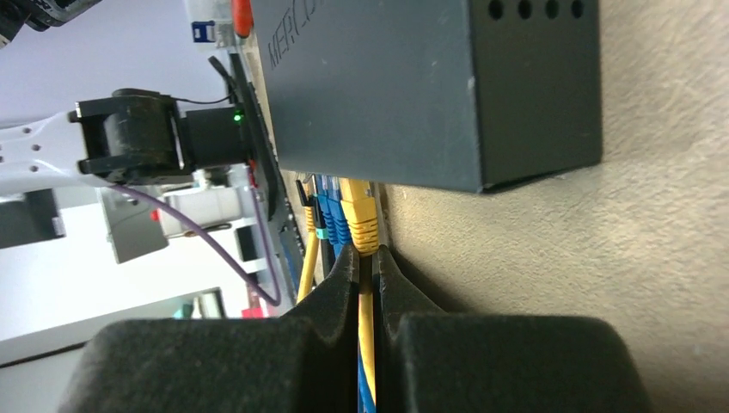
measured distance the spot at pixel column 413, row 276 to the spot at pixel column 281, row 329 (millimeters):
102
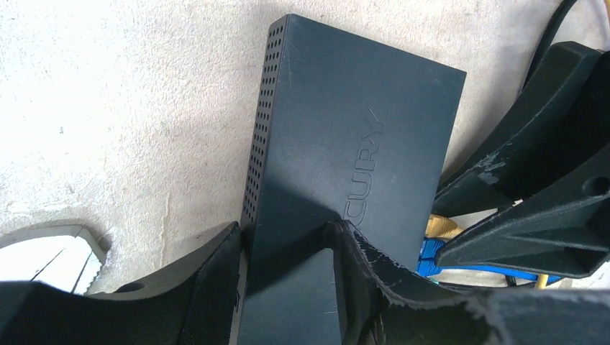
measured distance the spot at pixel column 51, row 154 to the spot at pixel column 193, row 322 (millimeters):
93
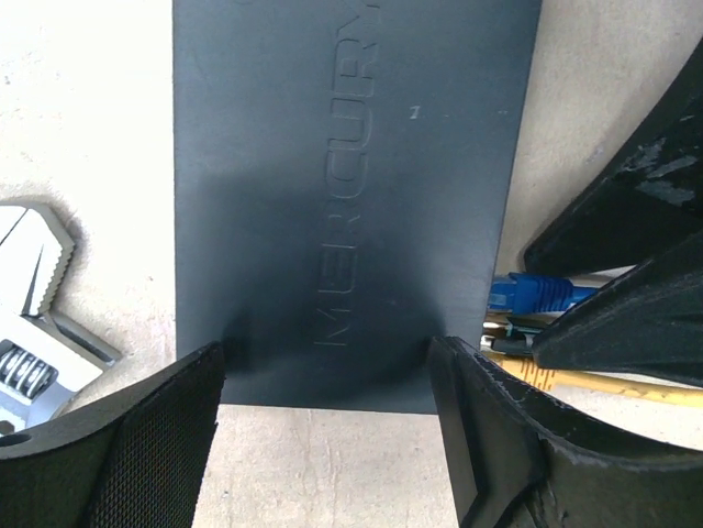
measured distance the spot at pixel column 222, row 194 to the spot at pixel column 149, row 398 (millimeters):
64
